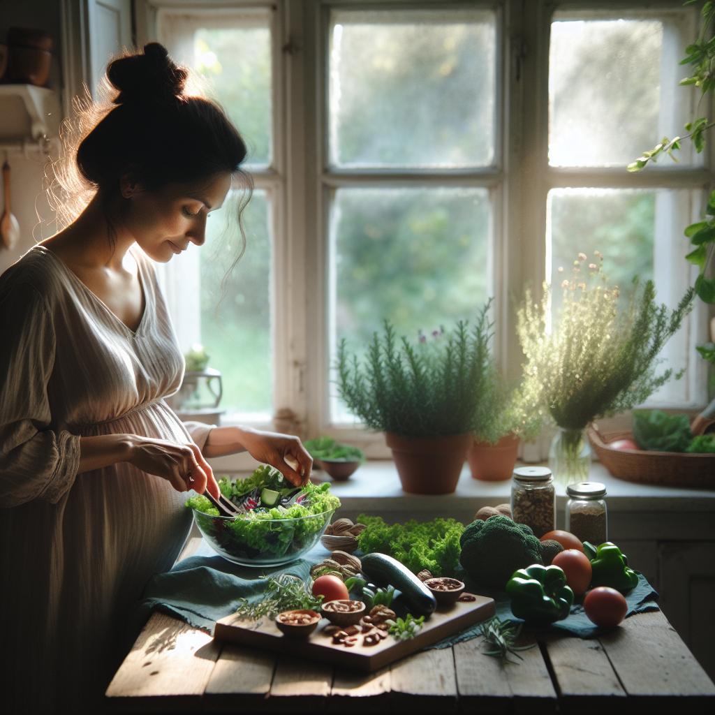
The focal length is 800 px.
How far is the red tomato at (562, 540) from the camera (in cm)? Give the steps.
Opposite edges: (543, 535), (583, 551)
Physical span ≈ 9.0 cm
Span in the image = √((583 - 543)² + (551 - 535)²) = 43 px
Depth = focal length × physical span / span in the image = 800 × 9.0 / 43 = 167.4 cm
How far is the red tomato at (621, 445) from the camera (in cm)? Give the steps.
Opposite edges: (608, 445), (636, 445)
Physical span ≈ 8.6 cm
Span in the image = 636 - 608 = 28 px
Depth = focal length × physical span / span in the image = 800 × 8.6 / 28 = 245.7 cm
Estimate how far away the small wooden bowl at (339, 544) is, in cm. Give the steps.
Opposite edges: (321, 542), (358, 545)
Physical span ≈ 8.5 cm
Span in the image = √((358 - 321)² + (545 - 542)²) = 37 px
Depth = focal length × physical span / span in the image = 800 × 8.5 / 37 = 183.8 cm
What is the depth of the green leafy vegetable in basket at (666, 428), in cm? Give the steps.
Opposite edges: (632, 432), (691, 432)
Physical span ≈ 17.6 cm
Span in the image = 691 - 632 = 59 px
Depth = focal length × physical span / span in the image = 800 × 17.6 / 59 = 238.6 cm
